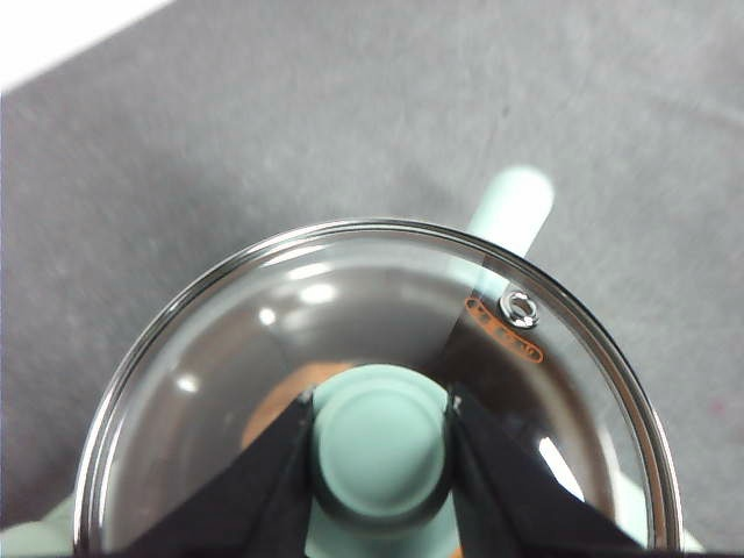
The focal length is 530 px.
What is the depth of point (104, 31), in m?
0.443
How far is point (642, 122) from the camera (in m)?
0.427
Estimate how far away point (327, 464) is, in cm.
10.3
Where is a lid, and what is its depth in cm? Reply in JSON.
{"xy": [321, 301], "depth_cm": 17.6}
